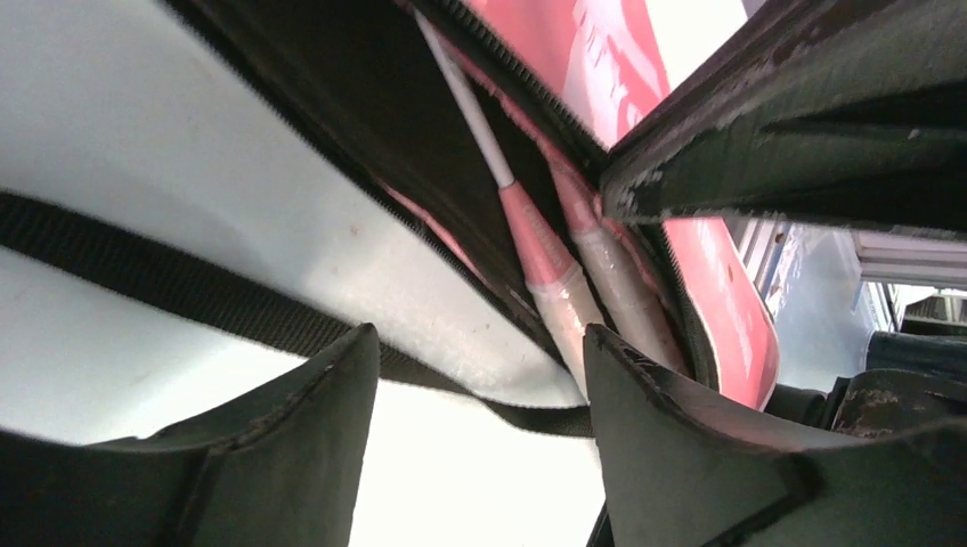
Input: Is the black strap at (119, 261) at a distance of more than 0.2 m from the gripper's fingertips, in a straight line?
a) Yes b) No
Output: b
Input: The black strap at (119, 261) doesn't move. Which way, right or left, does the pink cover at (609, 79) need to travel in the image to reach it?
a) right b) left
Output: b
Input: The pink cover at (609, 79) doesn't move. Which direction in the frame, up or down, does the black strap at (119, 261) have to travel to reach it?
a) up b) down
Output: a
